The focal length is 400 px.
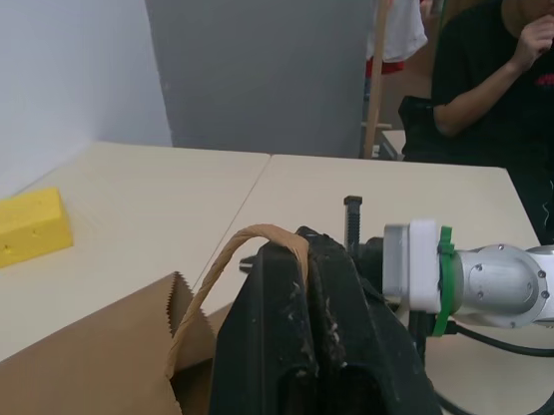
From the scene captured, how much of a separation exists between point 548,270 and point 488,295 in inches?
1.86

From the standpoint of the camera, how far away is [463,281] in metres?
0.250

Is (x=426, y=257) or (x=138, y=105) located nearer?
(x=426, y=257)

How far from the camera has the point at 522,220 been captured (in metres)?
0.515

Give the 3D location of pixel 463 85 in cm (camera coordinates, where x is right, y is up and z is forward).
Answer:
(47.8, 31.4, 102.8)

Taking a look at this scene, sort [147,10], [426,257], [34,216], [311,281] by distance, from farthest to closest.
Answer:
[147,10], [34,216], [426,257], [311,281]

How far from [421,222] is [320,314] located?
0.168m

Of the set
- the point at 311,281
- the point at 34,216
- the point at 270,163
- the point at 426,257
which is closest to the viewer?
the point at 311,281

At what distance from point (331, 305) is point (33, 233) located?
512 millimetres

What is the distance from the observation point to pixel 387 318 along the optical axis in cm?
6.7

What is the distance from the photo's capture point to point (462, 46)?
996mm

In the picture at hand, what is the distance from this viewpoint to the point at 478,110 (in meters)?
1.011

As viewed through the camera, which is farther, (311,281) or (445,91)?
(445,91)

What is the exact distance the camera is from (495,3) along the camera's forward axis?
0.966 metres

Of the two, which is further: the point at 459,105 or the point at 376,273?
the point at 459,105

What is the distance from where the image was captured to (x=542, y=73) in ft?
3.227

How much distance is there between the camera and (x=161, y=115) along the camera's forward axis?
98.9cm

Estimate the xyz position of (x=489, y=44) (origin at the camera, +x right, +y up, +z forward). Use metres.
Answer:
(0.513, 0.395, 0.969)

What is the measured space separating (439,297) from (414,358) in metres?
0.180

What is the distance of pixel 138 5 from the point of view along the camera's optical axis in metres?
0.847

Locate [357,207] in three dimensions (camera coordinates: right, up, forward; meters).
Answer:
(0.056, -0.001, 0.275)

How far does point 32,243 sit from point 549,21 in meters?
1.083
